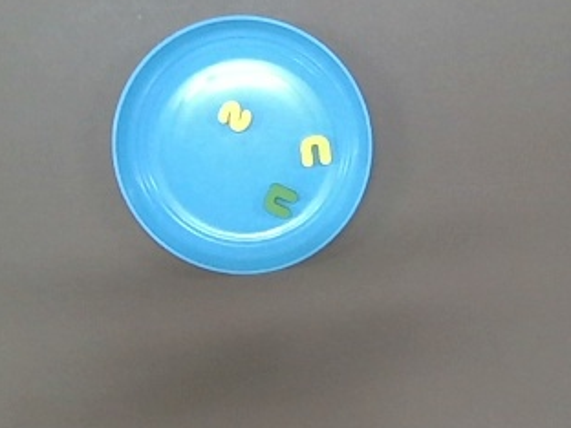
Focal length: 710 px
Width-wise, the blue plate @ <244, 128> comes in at 19.6 cm.
